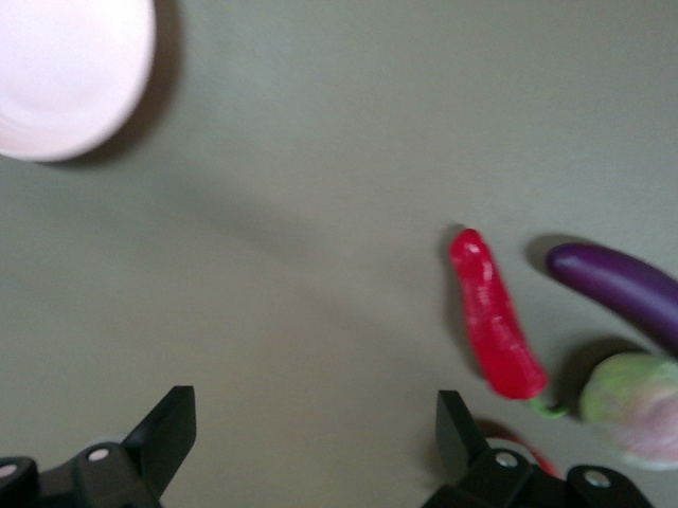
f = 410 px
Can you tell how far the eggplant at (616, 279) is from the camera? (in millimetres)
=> 280 mm.
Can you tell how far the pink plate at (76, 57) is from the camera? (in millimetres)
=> 301 mm.
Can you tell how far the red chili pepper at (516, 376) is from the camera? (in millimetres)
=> 295 mm.
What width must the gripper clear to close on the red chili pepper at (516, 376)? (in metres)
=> 0.036 m.
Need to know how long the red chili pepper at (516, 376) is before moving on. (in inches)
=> 5.1 in.
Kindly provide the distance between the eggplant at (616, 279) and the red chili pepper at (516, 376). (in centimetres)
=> 9.5 cm.
